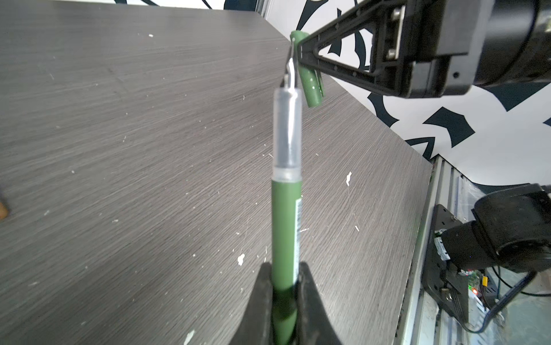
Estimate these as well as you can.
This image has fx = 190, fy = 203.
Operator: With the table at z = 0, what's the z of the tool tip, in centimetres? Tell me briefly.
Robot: The tips are 13.4cm up.
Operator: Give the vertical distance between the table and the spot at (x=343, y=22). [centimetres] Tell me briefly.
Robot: It's 20.2cm up.
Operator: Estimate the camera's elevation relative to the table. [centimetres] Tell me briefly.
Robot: It's 23.3cm up.
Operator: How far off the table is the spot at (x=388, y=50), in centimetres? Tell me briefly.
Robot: It's 20.5cm up.
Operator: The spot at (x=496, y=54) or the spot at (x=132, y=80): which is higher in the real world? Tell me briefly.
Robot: The spot at (x=496, y=54) is higher.
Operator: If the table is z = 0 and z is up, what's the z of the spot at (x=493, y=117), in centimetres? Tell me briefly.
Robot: Its height is 14.1cm.
